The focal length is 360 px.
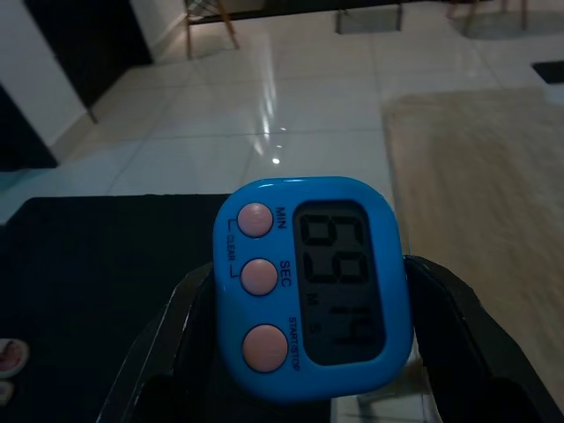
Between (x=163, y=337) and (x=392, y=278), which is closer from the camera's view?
(x=163, y=337)

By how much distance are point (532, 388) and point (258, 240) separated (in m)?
0.063

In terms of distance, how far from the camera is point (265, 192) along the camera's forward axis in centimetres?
9.7

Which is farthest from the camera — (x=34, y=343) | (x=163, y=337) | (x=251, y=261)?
(x=34, y=343)

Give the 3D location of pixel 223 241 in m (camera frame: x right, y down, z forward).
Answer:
(-0.015, 0.009, 0.093)

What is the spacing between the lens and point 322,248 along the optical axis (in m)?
0.094

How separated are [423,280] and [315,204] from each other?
34 mm

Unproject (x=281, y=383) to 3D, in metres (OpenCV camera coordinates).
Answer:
(0.000, 0.041, 0.083)

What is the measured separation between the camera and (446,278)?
0.086m

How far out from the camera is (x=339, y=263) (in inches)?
3.68

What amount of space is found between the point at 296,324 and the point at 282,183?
0.037 meters

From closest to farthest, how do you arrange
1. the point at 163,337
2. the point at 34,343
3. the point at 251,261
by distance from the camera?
the point at 163,337, the point at 251,261, the point at 34,343

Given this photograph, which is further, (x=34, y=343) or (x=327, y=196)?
(x=34, y=343)

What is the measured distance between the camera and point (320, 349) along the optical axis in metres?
0.087

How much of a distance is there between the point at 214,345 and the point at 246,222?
34 millimetres

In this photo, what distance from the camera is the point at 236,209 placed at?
0.314 feet

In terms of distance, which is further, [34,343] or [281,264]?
[34,343]

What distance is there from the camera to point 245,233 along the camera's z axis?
9.3 cm

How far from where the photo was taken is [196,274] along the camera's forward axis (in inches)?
3.61

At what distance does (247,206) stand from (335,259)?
0.089ft

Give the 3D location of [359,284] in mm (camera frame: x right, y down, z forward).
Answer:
(20, 20, 92)

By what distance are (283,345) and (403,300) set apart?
0.109 ft

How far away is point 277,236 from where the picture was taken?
94 millimetres
